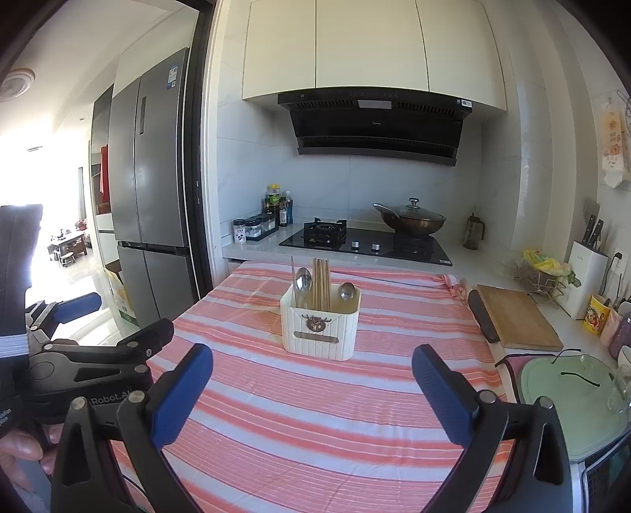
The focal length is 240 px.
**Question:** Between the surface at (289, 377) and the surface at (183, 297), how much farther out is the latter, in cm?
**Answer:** 74.5 centimeters

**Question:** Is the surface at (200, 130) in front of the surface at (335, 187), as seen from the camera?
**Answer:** yes

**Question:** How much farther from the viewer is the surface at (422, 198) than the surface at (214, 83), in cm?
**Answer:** 51.6 centimeters

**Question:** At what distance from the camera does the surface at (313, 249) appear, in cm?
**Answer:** 103.4 centimeters

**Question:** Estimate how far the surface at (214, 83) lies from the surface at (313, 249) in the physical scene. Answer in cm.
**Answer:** 87.5 centimeters

